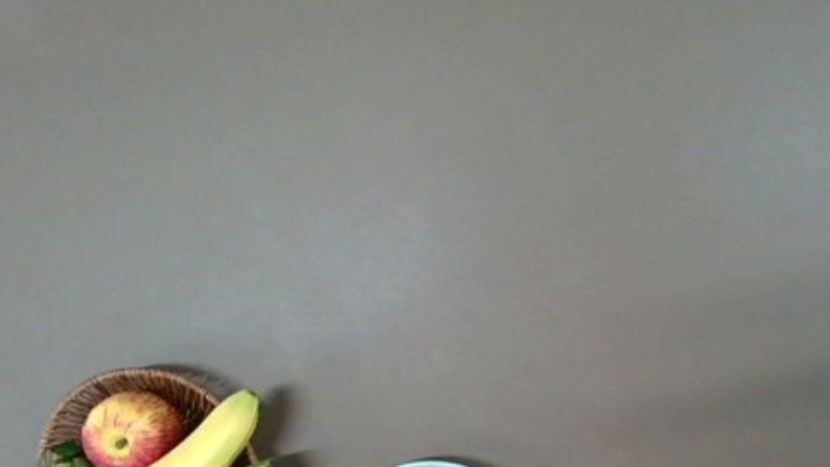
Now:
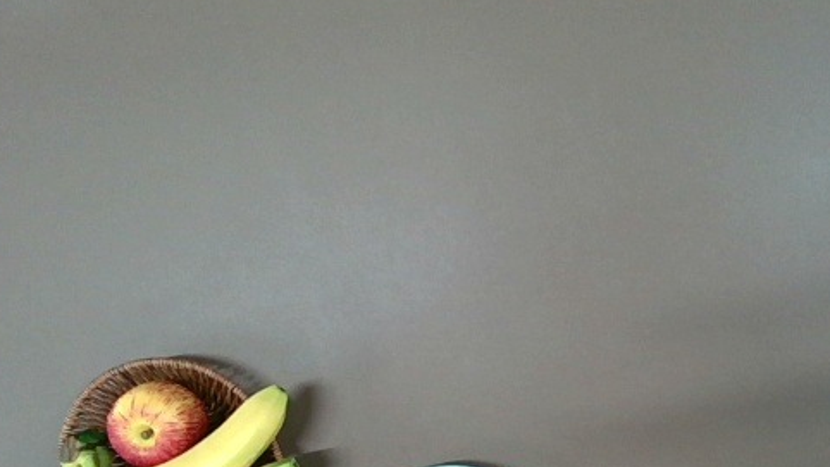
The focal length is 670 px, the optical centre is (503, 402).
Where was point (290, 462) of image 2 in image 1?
[264, 465]
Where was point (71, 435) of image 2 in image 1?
[48, 448]
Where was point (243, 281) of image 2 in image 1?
[212, 288]
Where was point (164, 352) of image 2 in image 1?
[137, 362]
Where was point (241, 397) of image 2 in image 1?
[214, 403]
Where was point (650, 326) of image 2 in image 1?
[615, 315]
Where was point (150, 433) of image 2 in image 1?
[124, 442]
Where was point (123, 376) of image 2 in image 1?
[96, 388]
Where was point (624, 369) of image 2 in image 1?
[592, 359]
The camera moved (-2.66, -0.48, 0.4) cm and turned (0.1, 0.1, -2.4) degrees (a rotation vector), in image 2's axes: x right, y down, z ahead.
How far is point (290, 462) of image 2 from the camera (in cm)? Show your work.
In image 1: (264, 465)
Lens distortion: small
Corrected for the turn = (264, 465) rotated by (-0.1, -0.1, 2.4) degrees = (260, 456)
Shift in x = 260 - 290 = -30 px
Pixels from centre = 260 - 503 = -243 px
Depth = (focal length * move right - pixels from centre * move ahead) / shift = (670 * (-2.66) - (-243) * 0.4) / (-30) = (-1782.2 - (-97.2)) / (-30) = -1685 / (-30) = 56.2 cm
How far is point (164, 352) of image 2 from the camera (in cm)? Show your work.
In image 1: (137, 362)
Lens distortion: small
Corrected for the turn = (137, 362) rotated by (-0.1, -0.1, 2.4) degrees = (137, 348)
Shift in x = 137 - 164 = -27 px
Pixels from centre = 137 - 503 = -366 px
Depth = (focal length * move right - pixels from centre * move ahead) / shift = (670 * (-2.66) - (-366) * 0.4) / (-27) = (-1782.2 - (-146.4)) / (-27) = -1635.8 / (-27) = 60.6 cm
